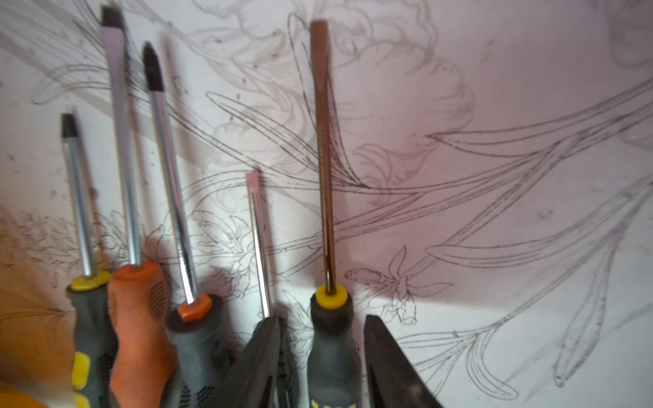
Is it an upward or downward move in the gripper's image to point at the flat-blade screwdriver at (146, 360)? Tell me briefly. Down, in the image.
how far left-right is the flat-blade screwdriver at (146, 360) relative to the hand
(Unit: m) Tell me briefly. It's 0.085 meters to the left.
